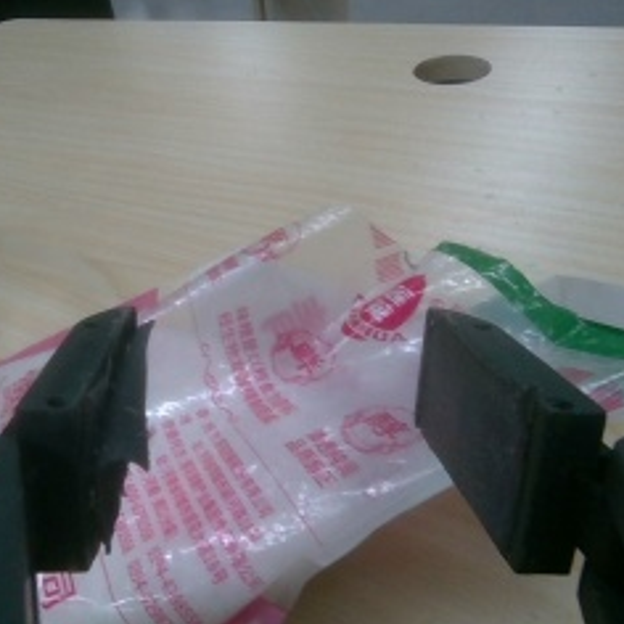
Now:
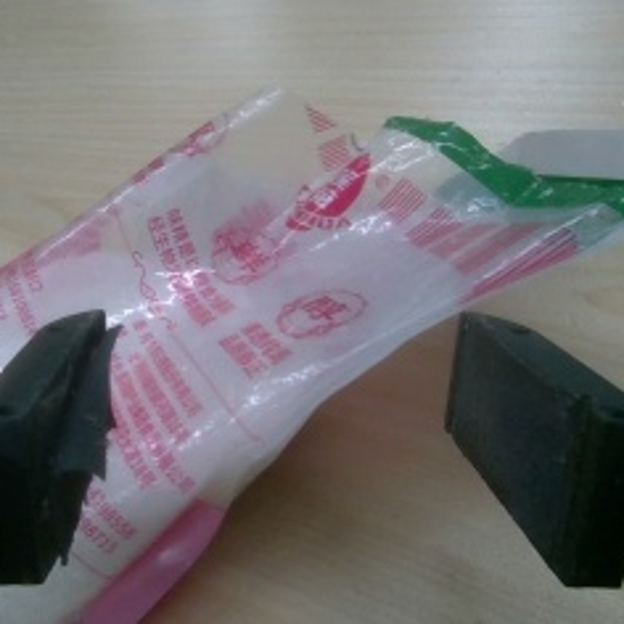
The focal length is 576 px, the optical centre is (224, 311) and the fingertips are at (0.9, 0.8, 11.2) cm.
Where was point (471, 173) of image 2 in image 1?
[520, 308]
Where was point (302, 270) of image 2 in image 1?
[359, 380]
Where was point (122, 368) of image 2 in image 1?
[186, 455]
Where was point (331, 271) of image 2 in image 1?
[389, 386]
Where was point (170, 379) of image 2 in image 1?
[239, 476]
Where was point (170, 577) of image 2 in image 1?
out of view
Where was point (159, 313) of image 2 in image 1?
[221, 403]
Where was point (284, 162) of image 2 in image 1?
[344, 272]
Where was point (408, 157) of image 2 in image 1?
[460, 284]
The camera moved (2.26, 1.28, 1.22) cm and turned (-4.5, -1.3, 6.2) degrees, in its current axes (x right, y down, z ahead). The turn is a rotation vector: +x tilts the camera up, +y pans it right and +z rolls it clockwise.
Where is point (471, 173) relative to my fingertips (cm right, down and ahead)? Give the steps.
Match in image 1: (520, 308)
Lens distortion: small
Without the rotation = (520, 308) rotated by (4.5, 1.3, -6.2) degrees = (534, 229)
Disparity in x = 534 − 471 = 63 px
Pixels from centre = 534 − 224 = 310 px
Depth = (focal length × move right − pixels from centre × move ahead) / disparity = (576 × 2.26 − 310 × 1.22) / 63 = (1301.76 − 378.2) / 63 = 923.56 / 63 = 14.7 cm
Right of the camera = (x − centre x) × depth / focal length = (471 − 224) × 14.7 / 576 = 6.3 cm
Down from the camera = (y − centre y) × depth / focal length = (173 − 311) × 14.7 / 576 = -3.5 cm
Offset = (right, down, depth) − fingertips = (6.3, -3.5, 14.7) − (0.9, 0.8, 11.2) = (5.4, -4.3, 3.5) cm
Is that point where the fingertips would close? no
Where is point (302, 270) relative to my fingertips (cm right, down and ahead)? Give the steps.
Match in image 1: (359, 380)
Lens distortion: small
Without the rotation = (359, 380) rotated by (4.5, 1.3, -6.2) degrees = (376, 319)
Disparity in x = 376 − 302 = 74 px
Pixels from centre = 376 − 224 = 152 px
Depth = (focal length × move right − pixels from centre × move ahead) / disparity = (576 × 2.26 − 152 × 1.22) / 74 = (1301.76 − 185.44) / 74 = 1116.32 / 74 = 15.1 cm
Right of the camera = (x − centre x) × depth / focal length = (302 − 224) × 15.1 / 576 = 2.0 cm
Down from the camera = (y − centre y) × depth / focal length = (270 − 311) × 15.1 / 576 = -1.1 cm
Offset = (right, down, depth) − fingertips = (2.0, -1.1, 15.1) − (0.9, 0.8, 11.2) = (1.1, -1.9, 3.9) cm
Is that point where the fingertips would close? no
